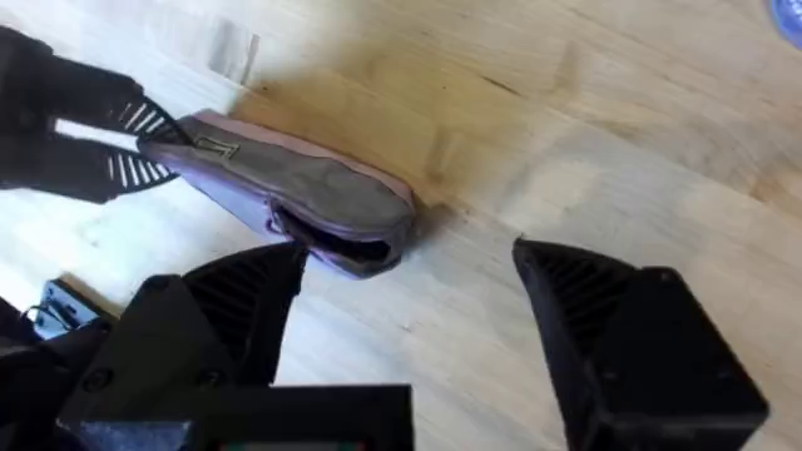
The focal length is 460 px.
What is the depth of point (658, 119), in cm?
32.0
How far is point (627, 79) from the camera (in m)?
0.323
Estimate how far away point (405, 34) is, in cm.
36.6
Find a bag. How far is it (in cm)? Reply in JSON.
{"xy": [305, 194], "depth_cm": 31.9}
